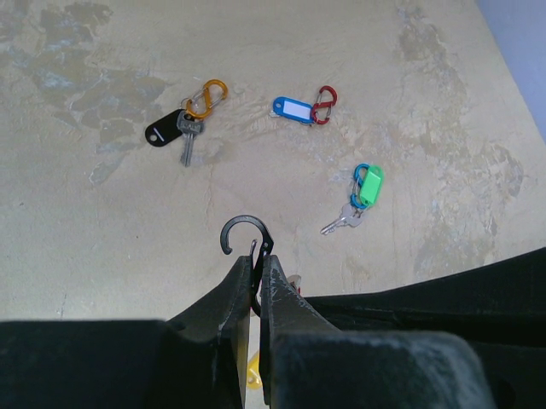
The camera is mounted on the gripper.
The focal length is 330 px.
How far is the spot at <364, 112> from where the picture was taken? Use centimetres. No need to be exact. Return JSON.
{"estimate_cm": 39}
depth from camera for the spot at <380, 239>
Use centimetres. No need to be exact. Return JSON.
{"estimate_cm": 36}
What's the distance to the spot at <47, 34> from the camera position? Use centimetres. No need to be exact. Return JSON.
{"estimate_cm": 29}
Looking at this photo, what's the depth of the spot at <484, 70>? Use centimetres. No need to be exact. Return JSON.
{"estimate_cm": 47}
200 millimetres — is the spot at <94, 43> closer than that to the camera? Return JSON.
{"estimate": false}
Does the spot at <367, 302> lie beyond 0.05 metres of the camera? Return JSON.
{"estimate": true}
